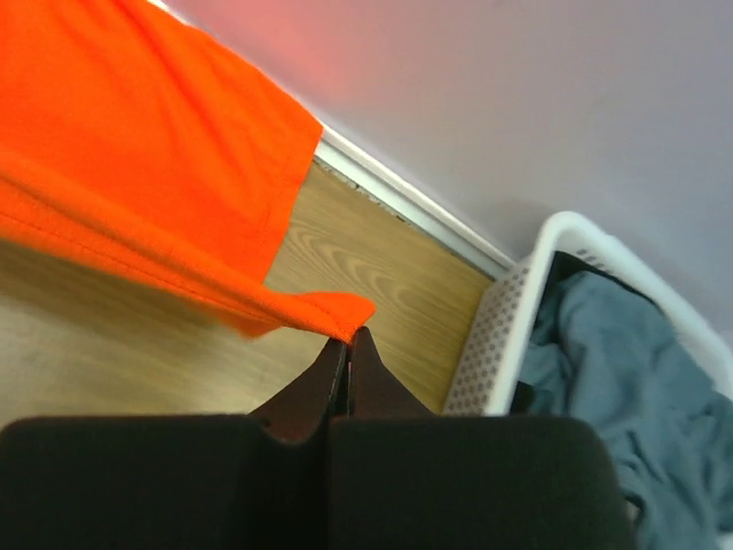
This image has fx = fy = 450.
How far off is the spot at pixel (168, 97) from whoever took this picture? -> 30.3 centimeters
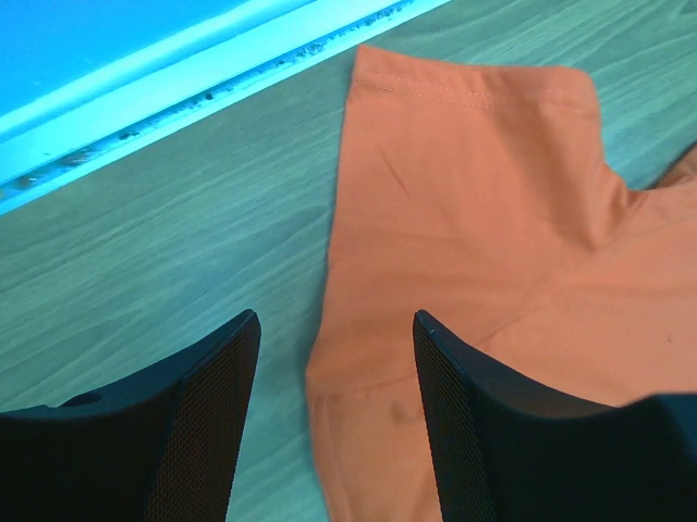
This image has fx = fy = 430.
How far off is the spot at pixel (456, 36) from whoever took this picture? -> 24.2 centimeters
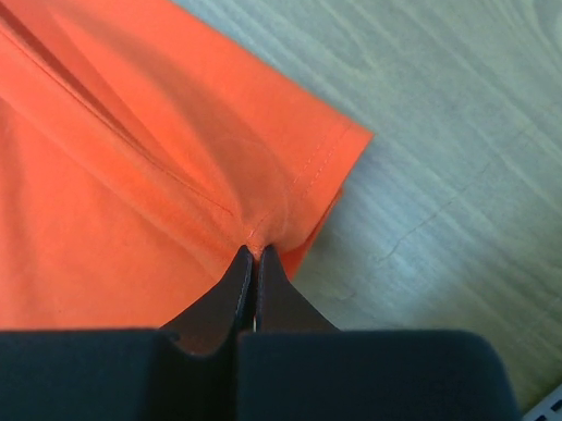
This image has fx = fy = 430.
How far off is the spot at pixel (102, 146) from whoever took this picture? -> 21.1 centimeters
